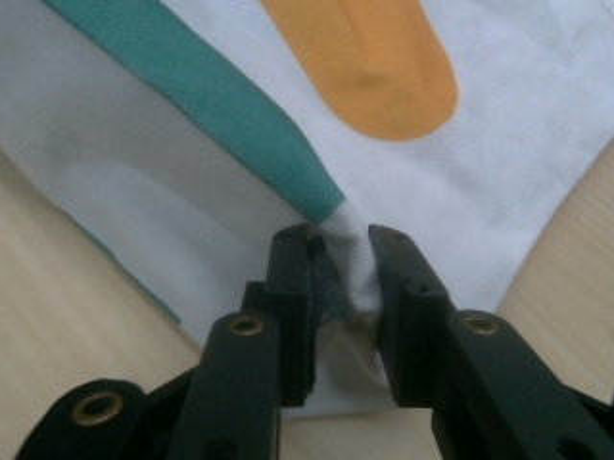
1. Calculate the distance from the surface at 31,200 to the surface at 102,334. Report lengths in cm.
Approximately 5.5 cm
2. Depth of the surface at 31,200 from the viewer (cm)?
Approximately 14.4 cm
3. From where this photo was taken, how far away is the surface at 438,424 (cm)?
Approximately 7.5 cm
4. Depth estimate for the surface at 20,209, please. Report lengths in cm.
Approximately 14.6 cm
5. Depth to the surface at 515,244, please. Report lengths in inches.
Approximately 6.9 in
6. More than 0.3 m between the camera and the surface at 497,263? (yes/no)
No
